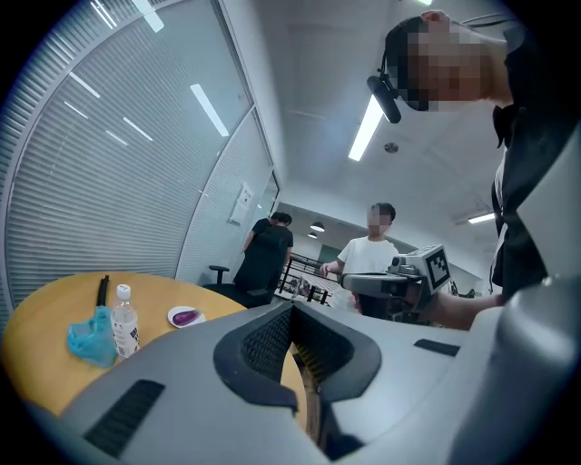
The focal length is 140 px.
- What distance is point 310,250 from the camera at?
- Approx. 471.0 cm
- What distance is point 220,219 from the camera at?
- Approx. 130.3 cm
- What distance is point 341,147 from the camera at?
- Approx. 212.2 cm
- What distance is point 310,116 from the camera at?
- Approx. 170.6 cm
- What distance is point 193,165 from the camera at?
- Approx. 78.5 cm
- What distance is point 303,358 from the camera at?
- Approx. 8.4 cm
